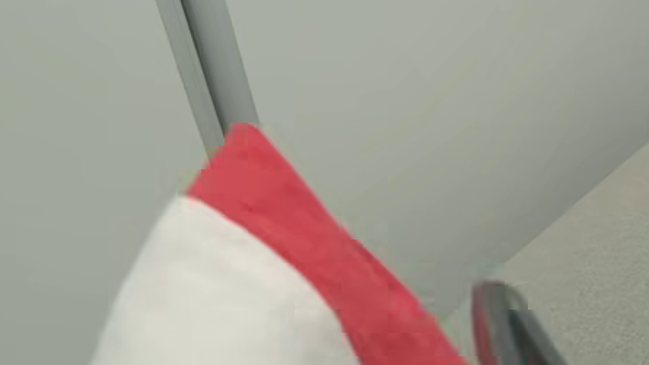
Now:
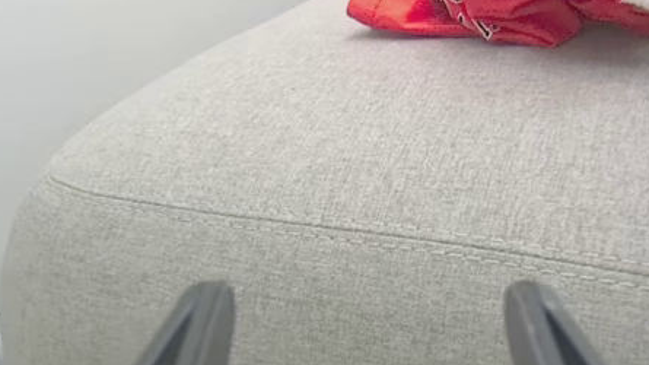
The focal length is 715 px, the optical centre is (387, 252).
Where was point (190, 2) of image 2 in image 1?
[503, 162]
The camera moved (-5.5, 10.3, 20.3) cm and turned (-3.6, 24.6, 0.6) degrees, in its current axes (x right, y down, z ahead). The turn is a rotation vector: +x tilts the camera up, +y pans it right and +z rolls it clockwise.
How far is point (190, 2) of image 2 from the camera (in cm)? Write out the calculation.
Match in image 1: (503, 162)
Lens distortion: small
Corrected for the turn = (503, 162) rotated by (3.6, -24.6, -0.6) degrees = (188, 113)
Parallax in y = 113 - 2 = 111 px
Pixels from centre = 113 - 252 = -139 px
Depth = (focal length * move down - pixels from centre * move ahead) / parallax = (715 * 10.3 - (-139) * 20.3) / 111 = (7364.5 - (-2821.7)) / 111 = 10186.2 / 111 = 91.8 cm
